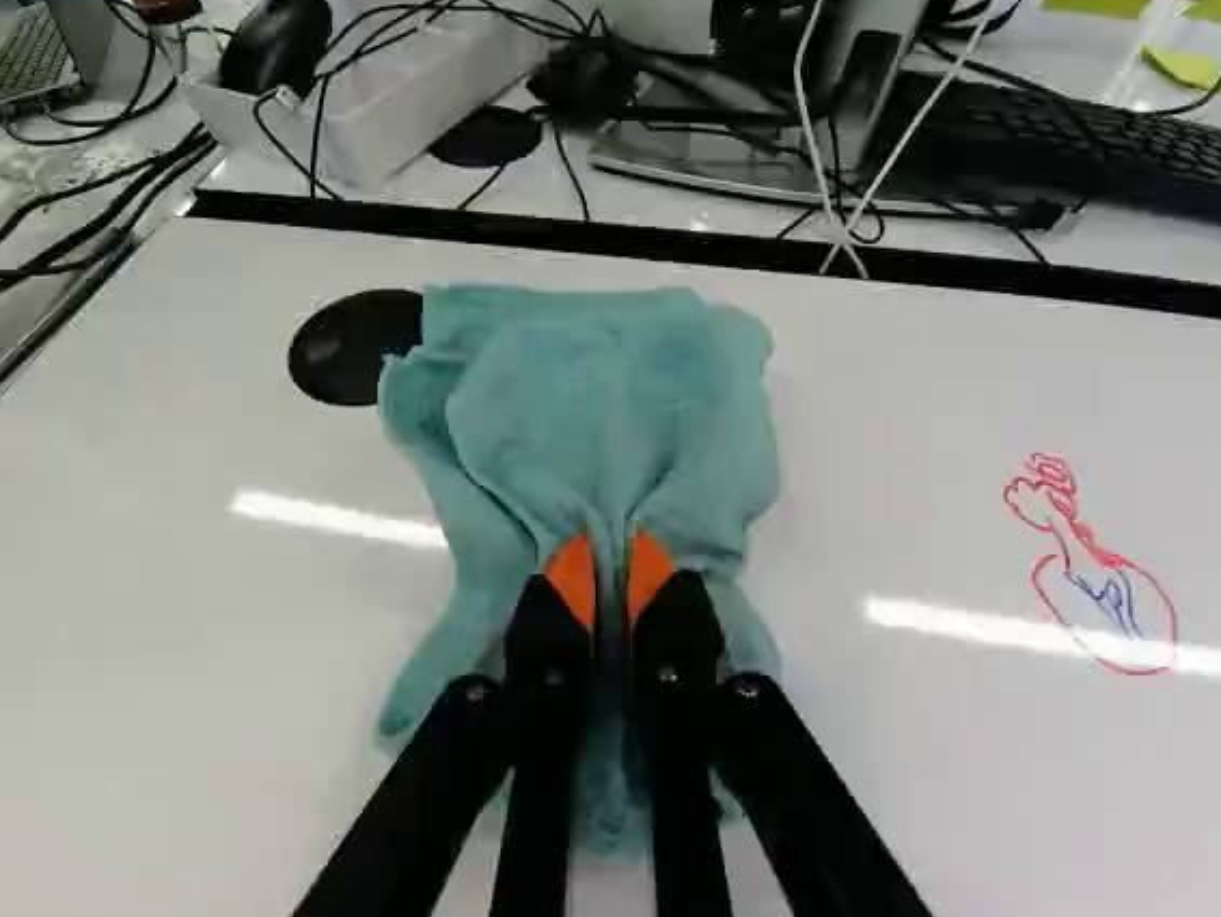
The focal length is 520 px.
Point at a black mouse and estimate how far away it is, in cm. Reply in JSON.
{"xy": [277, 46], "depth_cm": 35.5}
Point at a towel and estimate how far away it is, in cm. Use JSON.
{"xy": [555, 417], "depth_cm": 23.7}
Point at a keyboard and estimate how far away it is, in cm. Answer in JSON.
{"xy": [1010, 137], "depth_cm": 33.6}
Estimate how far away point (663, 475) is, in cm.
22.7
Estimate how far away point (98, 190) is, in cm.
42.9
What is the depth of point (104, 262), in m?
0.366
